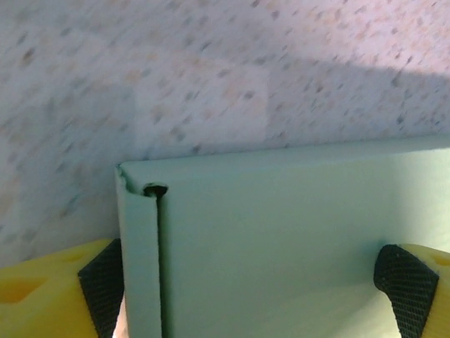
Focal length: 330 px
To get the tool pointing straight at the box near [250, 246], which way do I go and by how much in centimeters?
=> left: 0.2; up: 1.3
